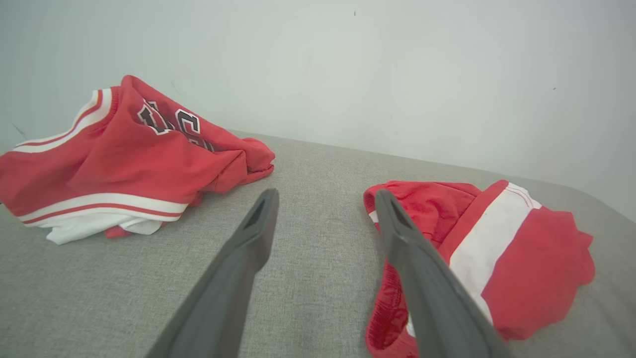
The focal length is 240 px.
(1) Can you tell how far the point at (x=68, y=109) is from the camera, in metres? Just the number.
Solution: 0.615
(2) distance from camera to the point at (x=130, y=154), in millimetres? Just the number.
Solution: 202
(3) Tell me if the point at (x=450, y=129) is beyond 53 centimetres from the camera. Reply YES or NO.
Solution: YES
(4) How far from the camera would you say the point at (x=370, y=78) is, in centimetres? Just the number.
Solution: 59.2
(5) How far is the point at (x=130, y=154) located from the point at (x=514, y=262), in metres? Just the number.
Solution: 0.360
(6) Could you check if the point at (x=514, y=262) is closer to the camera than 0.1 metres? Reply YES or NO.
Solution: NO
